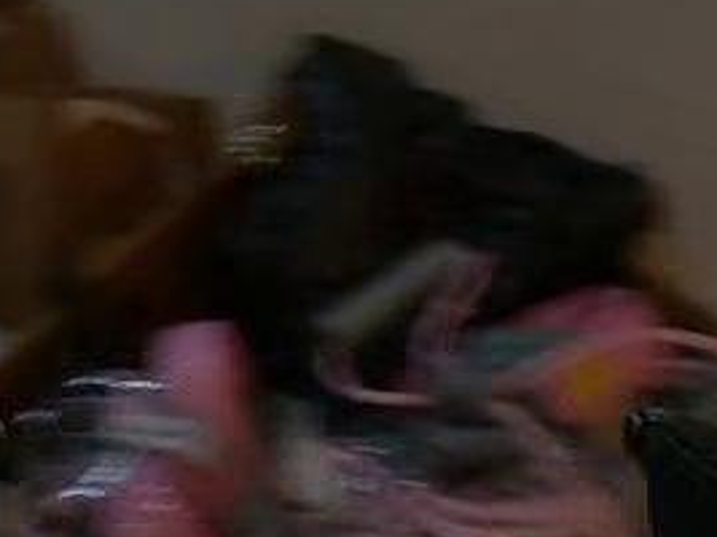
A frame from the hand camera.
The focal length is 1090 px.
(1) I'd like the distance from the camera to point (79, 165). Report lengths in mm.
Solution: roughly 922 millimetres
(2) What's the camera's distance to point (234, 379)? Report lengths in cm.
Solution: roughly 67.1 centimetres
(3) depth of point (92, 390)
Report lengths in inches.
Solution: roughly 25.0 inches
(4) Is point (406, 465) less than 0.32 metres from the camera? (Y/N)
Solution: N
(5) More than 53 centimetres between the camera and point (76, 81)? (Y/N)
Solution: Y
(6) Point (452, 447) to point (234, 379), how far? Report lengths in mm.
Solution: roughly 136 millimetres
